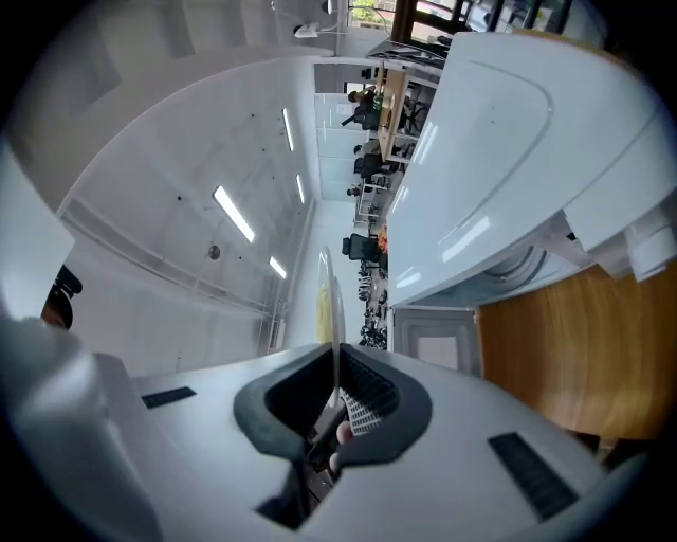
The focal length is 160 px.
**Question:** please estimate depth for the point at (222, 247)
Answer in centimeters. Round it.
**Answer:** The depth is 284 cm.

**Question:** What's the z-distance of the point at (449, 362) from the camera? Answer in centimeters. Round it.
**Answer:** It's about 30 cm away.

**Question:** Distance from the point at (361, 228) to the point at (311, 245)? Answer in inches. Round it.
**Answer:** The distance is about 76 in.

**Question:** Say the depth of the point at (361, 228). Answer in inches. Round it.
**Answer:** Roughly 227 in.

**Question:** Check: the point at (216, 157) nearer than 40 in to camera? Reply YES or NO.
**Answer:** NO

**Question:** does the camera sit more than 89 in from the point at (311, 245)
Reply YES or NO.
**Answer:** YES

